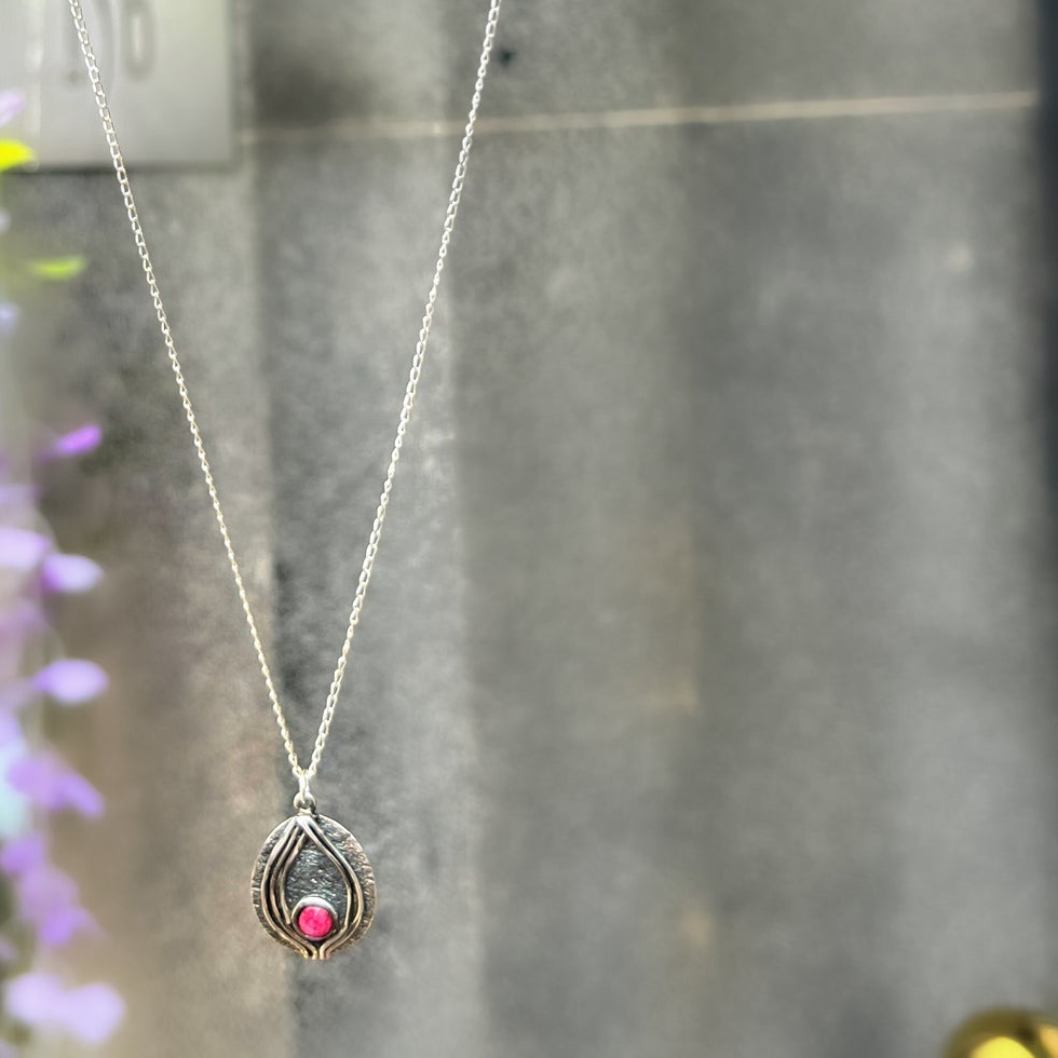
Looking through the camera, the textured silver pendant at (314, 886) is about 0.38 m away.
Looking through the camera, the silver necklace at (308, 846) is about 0.38 m away.
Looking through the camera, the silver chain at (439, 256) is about 0.41 m away.
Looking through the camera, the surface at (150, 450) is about 0.51 m away.
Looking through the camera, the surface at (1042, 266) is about 0.49 m away.
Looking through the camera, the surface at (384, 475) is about 0.47 m away.
